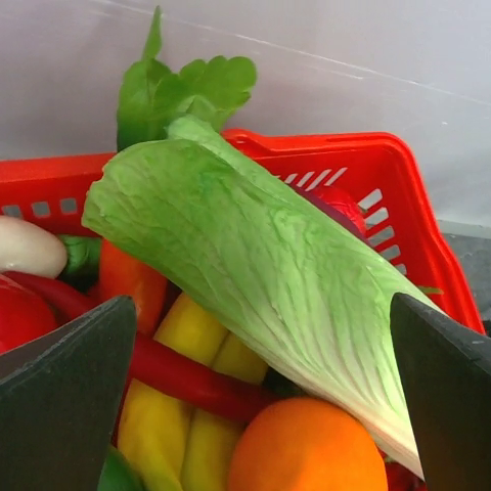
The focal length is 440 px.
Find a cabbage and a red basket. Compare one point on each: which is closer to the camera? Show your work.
Cabbage: at (266, 256), depth ≈ 19.6 cm
Red basket: at (398, 184), depth ≈ 33.5 cm
Depths: 19.6 < 33.5
Closer: cabbage
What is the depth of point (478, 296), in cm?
64.0
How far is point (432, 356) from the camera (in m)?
0.109
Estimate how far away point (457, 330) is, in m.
0.105
